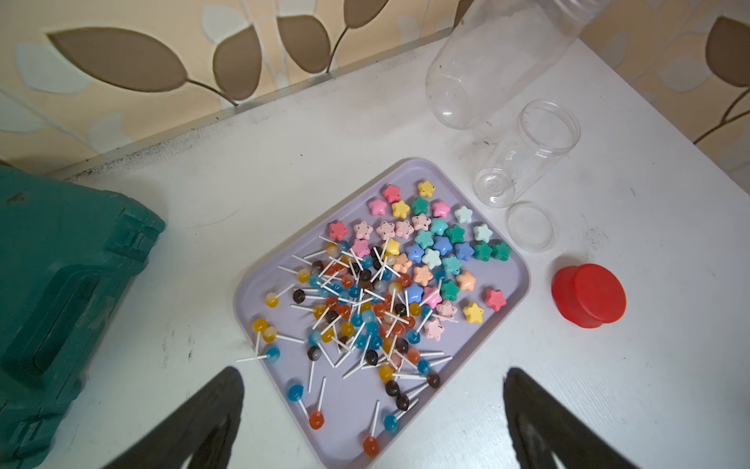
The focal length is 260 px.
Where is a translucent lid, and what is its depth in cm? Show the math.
Location: (532, 225)
Endpoints: (508, 227), (558, 227)
Span in the image = 558 - 508 = 50 px
Real span: about 7.1 cm
Distance = focal length * real span / span in the image = 260 * 7.1 / 50 = 36.9 cm
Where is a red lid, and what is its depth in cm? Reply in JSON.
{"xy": [597, 289], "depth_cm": 30.5}
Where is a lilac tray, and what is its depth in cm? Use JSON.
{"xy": [352, 394], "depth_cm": 27.4}
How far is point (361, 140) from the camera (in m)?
0.391
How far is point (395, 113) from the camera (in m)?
0.413
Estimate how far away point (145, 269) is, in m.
0.305
